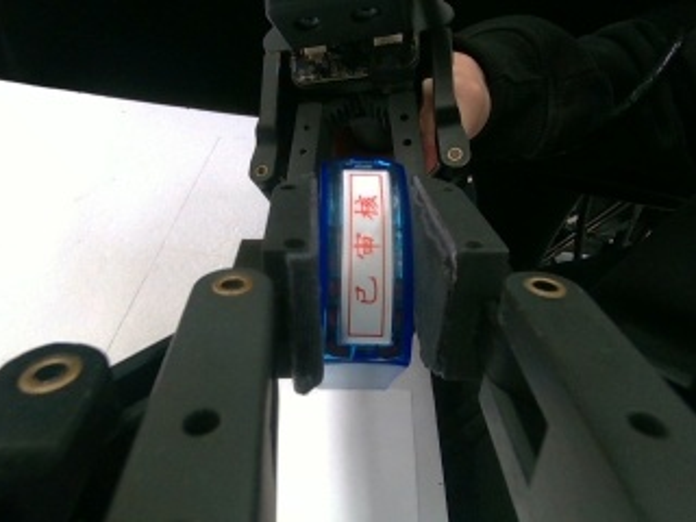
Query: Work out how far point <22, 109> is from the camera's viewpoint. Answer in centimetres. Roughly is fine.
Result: 48 centimetres
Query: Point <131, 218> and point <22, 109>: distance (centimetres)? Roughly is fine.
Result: 24 centimetres
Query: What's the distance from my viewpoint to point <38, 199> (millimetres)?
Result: 375 millimetres
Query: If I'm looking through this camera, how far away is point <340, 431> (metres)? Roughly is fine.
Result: 0.26 metres
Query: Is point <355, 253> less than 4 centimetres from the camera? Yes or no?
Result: No
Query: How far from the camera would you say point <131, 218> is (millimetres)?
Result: 374 millimetres
